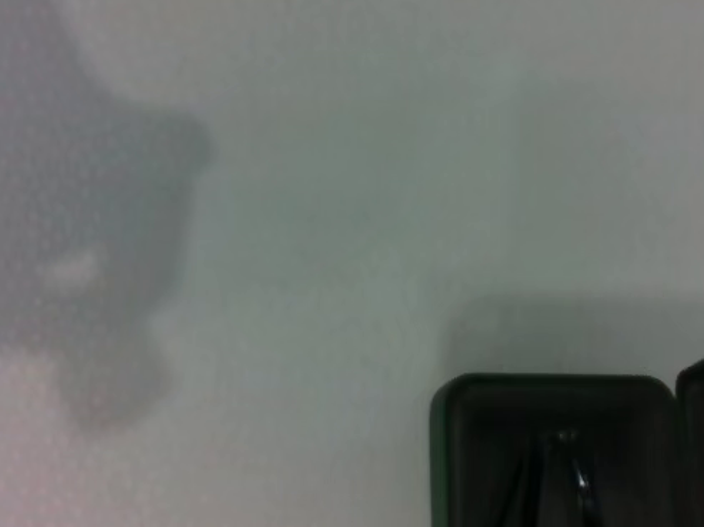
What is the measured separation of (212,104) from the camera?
23.2 centimetres

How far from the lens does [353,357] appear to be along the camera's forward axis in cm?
22.2

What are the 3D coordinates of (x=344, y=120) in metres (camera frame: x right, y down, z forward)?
(-0.002, -0.039, 0.238)

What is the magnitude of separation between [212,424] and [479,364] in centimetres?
7.1

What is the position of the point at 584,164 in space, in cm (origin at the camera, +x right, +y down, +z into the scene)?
(6.8, -2.9, 24.9)

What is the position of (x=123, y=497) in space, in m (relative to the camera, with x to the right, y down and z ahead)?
(-0.053, 0.054, 0.204)

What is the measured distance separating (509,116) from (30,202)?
0.426 ft

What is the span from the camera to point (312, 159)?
9.18 inches

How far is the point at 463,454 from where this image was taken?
21.0 cm

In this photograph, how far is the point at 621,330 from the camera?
23.9 centimetres

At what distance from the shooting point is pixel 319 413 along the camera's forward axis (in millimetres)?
217

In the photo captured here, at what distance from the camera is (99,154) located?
0.223 metres

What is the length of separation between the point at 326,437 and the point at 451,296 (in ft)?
0.165

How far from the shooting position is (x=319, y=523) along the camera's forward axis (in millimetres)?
215

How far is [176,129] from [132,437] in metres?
0.079

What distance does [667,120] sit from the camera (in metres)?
0.259

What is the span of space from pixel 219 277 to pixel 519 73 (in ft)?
0.348

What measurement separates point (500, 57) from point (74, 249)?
0.425 feet
